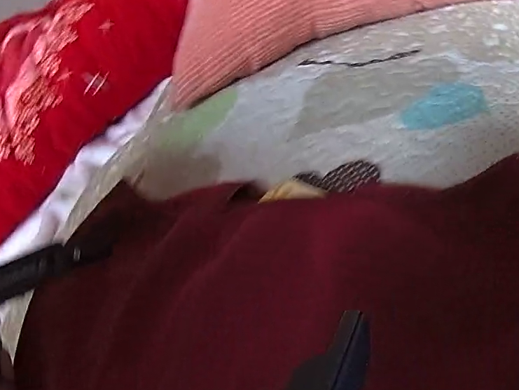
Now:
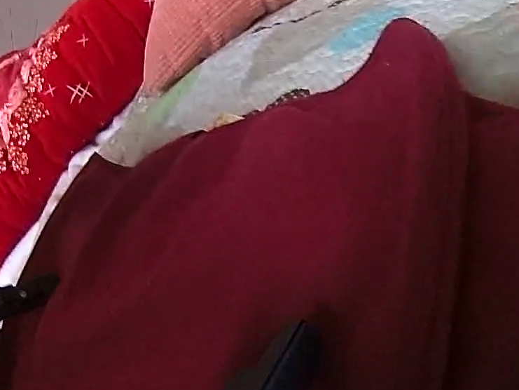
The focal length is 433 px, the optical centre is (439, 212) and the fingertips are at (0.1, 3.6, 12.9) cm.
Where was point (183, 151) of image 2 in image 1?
[247, 220]
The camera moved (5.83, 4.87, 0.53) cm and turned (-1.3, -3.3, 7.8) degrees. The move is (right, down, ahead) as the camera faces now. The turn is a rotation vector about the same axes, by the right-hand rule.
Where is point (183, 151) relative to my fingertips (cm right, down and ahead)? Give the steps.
Match in image 1: (247, 220)
Lens distortion: too large to triangulate
Depth ≈ 22.1 cm
Right of the camera ≈ -15.1 cm
Down from the camera ≈ -3.6 cm
Offset = (right, down, depth) − fingertips = (-15.1, -3.6, 22.1) − (0.1, 3.6, 12.9) = (-15.2, -7.2, 9.2) cm
Between the fingers? no
